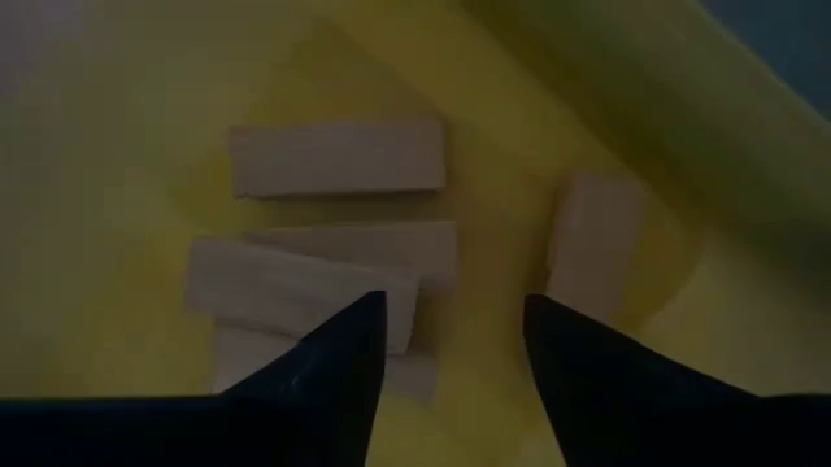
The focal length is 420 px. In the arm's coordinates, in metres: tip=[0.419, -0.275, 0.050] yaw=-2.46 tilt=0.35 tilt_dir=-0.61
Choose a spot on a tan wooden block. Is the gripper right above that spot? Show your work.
Tan wooden block: pixel (408, 245)
Where the gripper would land: (460, 287)
Offset right in the image ≈ -0.017 m
Offset up in the image ≈ 0.014 m
Image right, in the arm's axes = (cos(yaw), sin(yaw)) = (cos(-2.46), sin(-2.46)) = (-0.777, -0.630)
Image up, in the arm's axes = (-sin(yaw), cos(yaw)) = (0.630, -0.777)
Move = offset right × image right + offset up × image up = -0.017 × (-0.777, -0.630) + 0.014 × (0.630, -0.777) = (0.022, 0.000) m
Target = tip + move = (0.419, -0.275) + (0.022, 0.000) = (0.441, -0.275) m
Distance to move = √(0.022² + 0.000²) = 0.022 m
Lined up (within 0.02 m)? 0.022 ≥ 0.02, so no
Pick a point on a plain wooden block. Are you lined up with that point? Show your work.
Plain wooden block: pixel (344, 156)
Where the gripper would land: (460, 287)
Offset right in the image ≈ -0.039 m
Offset up in the image ≈ 0.044 m
Image right, in the arm's axes = (cos(yaw), sin(yaw)) = (cos(-2.46), sin(-2.46)) = (-0.777, -0.630)
Image up, in the arm's axes = (-sin(yaw), cos(yaw)) = (0.630, -0.777)
Move = offset right × image right + offset up × image up = -0.039 × (-0.777, -0.630) + 0.044 × (0.630, -0.777) = (0.058, -0.010) m
Target = tip + move = (0.419, -0.275) + (0.058, -0.010) = (0.477, -0.285) m
Distance to move = √(0.058² + (-0.010)²) = 0.059 m
Lined up (within 0.02 m)? 0.059 ≥ 0.02, so no
